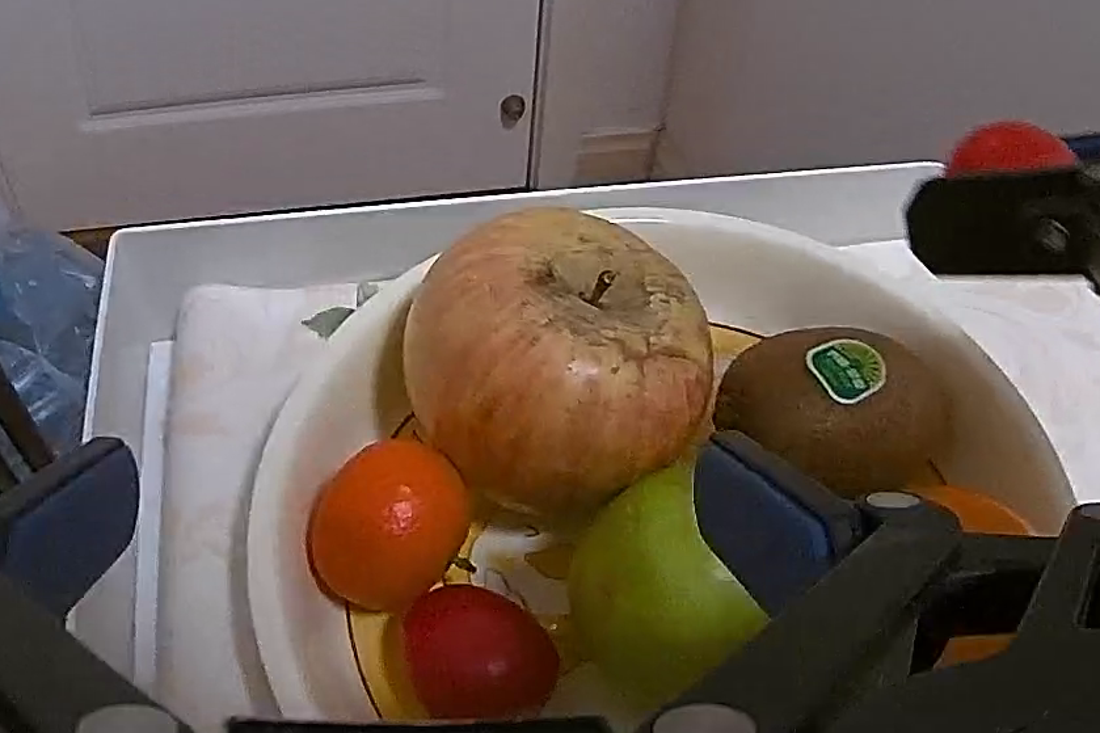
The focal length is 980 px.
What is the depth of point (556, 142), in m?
1.410
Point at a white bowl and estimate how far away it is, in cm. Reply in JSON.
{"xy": [761, 279], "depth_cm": 26.8}
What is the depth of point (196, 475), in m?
0.238
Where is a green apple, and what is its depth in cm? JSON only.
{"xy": [660, 611], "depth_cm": 17.1}
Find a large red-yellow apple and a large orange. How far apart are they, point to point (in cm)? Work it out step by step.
Large red-yellow apple: pixel (557, 350), depth ≈ 19.5 cm
Large orange: pixel (390, 522), depth ≈ 19.7 cm
Offset across the image ≈ 5.0 cm
Depth offset = 19.7 − 19.5 = 0.2 cm
Straight-line distance = √(offset across the image² + depth offset²) = √(5.0² + 0.2²) = 5.0 cm
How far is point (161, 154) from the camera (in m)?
1.329
